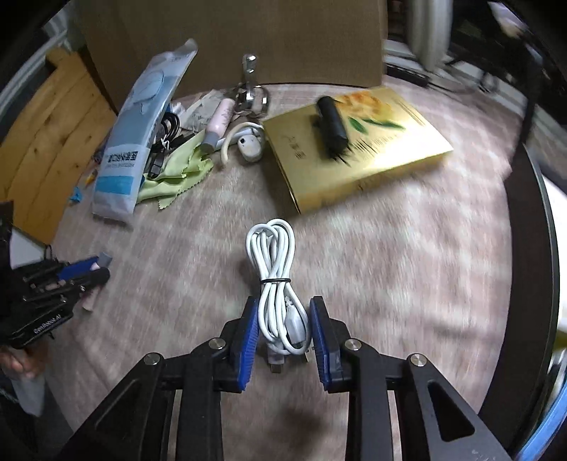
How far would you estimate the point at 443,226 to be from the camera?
0.122 meters

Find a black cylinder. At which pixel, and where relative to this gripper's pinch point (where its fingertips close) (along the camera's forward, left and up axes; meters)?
[331,126], offset (-0.003, -0.030, 0.114)

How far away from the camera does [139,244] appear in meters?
0.182

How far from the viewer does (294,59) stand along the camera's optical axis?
185 millimetres

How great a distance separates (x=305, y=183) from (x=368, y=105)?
0.318ft

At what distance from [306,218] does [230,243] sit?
5.7 centimetres

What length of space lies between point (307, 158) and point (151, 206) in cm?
16.6

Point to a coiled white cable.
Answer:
[278, 283]

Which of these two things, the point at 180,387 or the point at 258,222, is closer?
the point at 180,387

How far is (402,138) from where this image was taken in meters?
0.128

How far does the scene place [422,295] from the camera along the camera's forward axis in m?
0.112

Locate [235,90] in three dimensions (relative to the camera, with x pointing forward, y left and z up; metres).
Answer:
(0.216, 0.060, 0.190)

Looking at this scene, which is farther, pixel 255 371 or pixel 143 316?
pixel 143 316

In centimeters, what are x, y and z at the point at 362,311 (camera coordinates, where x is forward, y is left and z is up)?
(11.9, -4.6, -3.9)

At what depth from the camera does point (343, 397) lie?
103mm

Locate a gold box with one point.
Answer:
(354, 145)

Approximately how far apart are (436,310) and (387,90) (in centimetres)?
18.7

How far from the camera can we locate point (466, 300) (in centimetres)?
10.2

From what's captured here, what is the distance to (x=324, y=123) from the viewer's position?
0.132 meters

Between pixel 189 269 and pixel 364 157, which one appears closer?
pixel 364 157
